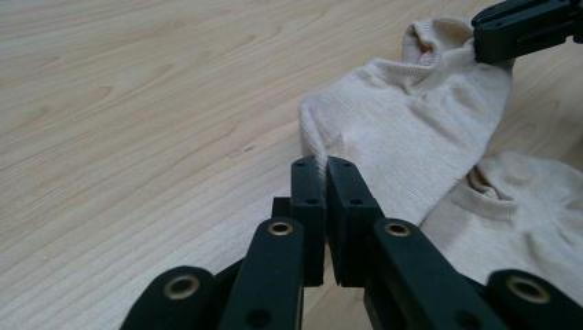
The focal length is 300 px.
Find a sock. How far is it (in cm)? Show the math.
Position in the image: (403, 118)
Edge pixels: (363, 67), (470, 168)
Size in pixels = √((470 − 363)² + (168 − 67)²) = 147 px
Actual size ≈ 7.9 cm
Distance from the camera = focal length × actual size ÷ size in pixels = 300 × 7.9 ÷ 147 = 16.1 cm
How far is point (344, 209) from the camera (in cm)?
7.6
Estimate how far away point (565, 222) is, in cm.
17.0
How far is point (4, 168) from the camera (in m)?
0.17
